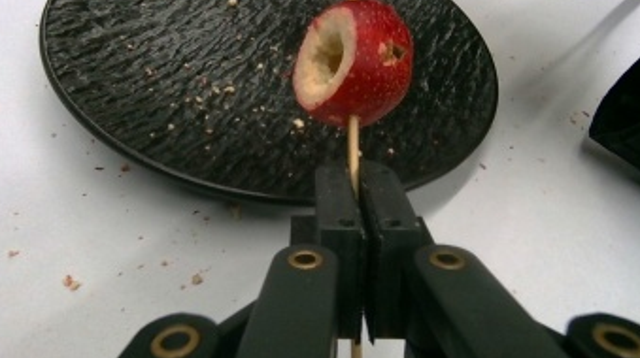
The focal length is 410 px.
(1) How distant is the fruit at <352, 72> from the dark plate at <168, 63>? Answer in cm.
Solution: Approximately 12.1 centimeters.
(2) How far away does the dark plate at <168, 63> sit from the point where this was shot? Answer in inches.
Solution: Depth: 7.1 inches.
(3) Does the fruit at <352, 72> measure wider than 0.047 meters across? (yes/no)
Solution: no
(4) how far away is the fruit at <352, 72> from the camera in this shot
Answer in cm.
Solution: Depth: 8.7 centimeters.
